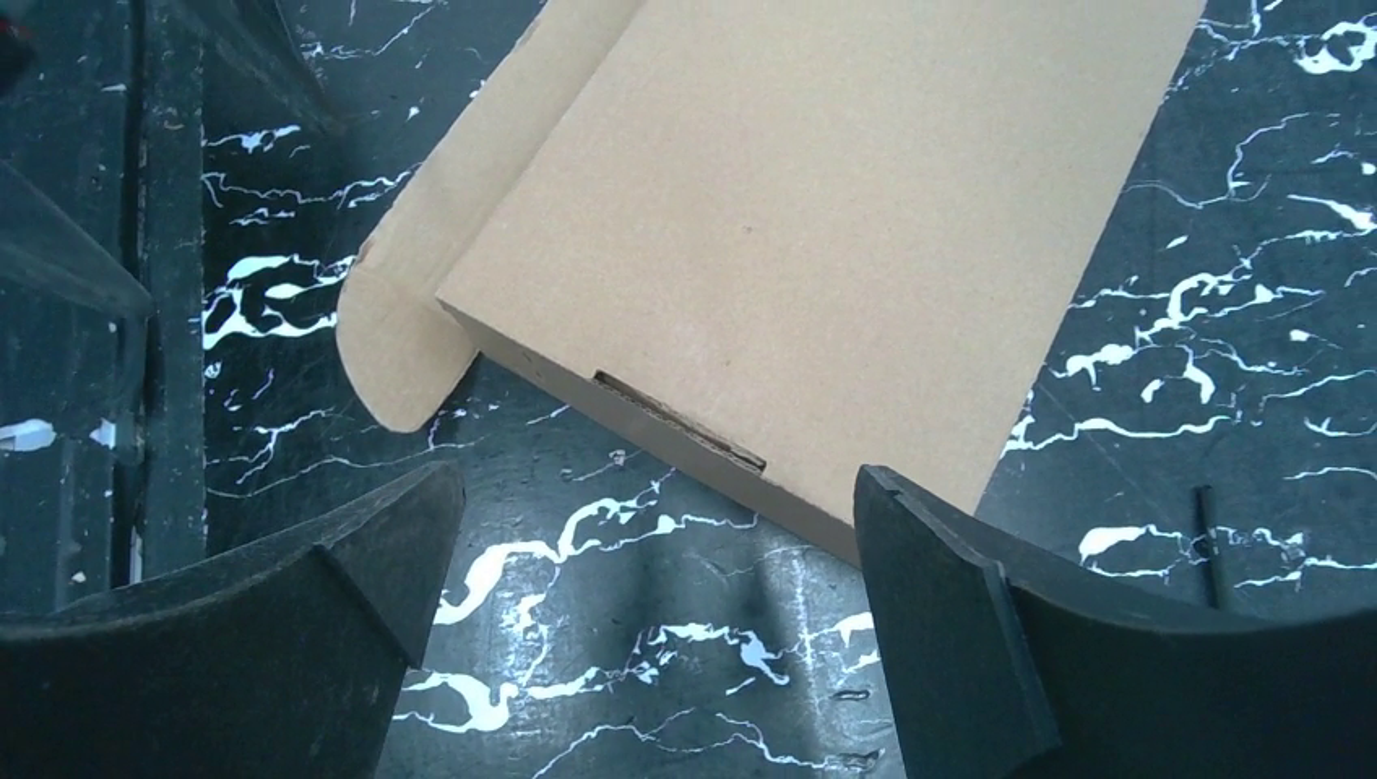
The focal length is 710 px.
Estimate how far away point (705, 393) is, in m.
0.22
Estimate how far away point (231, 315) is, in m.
0.29
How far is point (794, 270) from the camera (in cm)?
22.7
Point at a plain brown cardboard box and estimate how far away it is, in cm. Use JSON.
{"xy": [747, 215], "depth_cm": 23.3}
